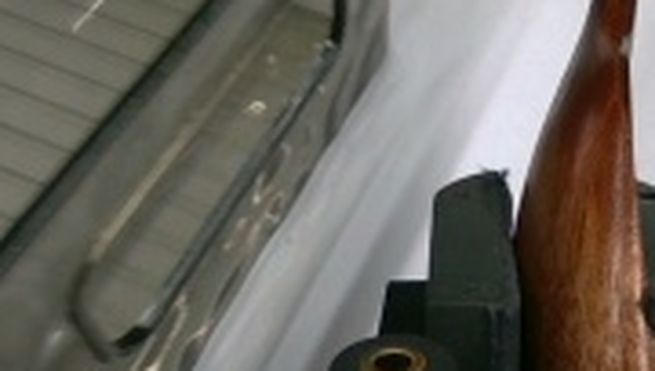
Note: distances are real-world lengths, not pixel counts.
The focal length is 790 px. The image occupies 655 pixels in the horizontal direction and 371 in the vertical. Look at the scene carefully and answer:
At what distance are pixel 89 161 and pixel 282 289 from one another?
0.084m

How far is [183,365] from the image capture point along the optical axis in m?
0.165

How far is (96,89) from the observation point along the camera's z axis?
0.214 metres

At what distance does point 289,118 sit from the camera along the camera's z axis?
0.553 ft

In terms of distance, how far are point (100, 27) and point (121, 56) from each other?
13 millimetres

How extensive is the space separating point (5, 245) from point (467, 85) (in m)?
0.141

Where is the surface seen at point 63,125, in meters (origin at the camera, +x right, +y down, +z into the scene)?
(-0.063, -0.015, 0.208)

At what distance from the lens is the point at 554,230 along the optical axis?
3.11 inches

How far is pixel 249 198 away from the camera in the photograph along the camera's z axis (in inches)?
6.39

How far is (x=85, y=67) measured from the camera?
0.218 m

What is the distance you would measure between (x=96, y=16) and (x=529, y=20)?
0.120 meters

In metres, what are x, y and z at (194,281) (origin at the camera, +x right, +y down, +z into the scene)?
(-0.024, 0.018, 0.154)

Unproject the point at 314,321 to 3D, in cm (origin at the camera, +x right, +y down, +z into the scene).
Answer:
(-0.2, 3.0, 17.8)

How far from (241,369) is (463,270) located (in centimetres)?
10.3

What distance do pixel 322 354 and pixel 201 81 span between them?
0.237ft

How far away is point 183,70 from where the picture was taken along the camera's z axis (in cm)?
11.8

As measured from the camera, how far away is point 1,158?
0.669 feet

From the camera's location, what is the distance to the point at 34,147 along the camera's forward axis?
8.08 inches
